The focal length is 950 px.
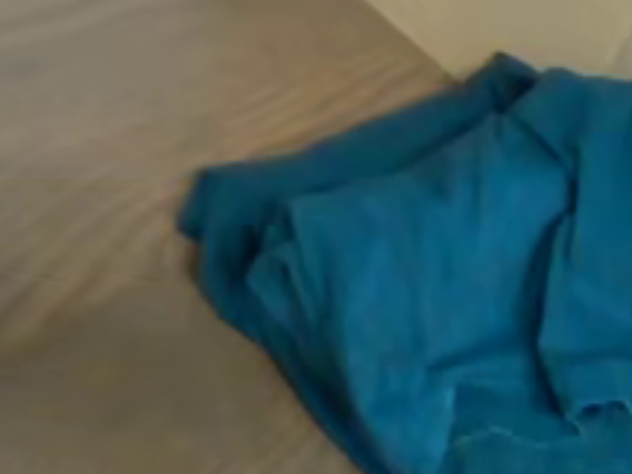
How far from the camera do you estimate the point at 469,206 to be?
0.51 meters

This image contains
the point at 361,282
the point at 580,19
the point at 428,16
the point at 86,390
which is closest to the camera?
the point at 361,282

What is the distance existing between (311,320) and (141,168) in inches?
7.79

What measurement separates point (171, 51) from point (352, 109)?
13.9 cm

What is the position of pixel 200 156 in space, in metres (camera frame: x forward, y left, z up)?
(0.633, 0.079, 0.054)

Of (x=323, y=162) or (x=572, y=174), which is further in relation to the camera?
(x=323, y=162)

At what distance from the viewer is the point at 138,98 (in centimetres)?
65.6

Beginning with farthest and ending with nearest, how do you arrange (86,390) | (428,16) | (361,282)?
(428,16)
(86,390)
(361,282)

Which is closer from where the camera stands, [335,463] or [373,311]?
[373,311]

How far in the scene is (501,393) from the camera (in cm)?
50.1

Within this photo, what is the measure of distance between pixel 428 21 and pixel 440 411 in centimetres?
34.7

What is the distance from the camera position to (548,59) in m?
0.66

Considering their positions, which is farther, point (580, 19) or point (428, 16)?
point (428, 16)

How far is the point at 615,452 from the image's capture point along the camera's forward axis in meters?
0.49

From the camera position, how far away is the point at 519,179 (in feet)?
1.72

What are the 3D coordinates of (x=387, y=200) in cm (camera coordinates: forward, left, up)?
(49.5, -3.4, 1.9)

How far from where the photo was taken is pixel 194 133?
645mm

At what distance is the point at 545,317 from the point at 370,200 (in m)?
0.11

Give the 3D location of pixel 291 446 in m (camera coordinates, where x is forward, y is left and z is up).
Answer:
(0.517, 0.015, -0.113)

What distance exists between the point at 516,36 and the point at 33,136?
0.33 metres

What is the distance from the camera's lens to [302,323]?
486 millimetres

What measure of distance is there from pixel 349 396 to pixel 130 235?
0.19 metres

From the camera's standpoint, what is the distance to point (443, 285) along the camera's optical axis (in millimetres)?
499
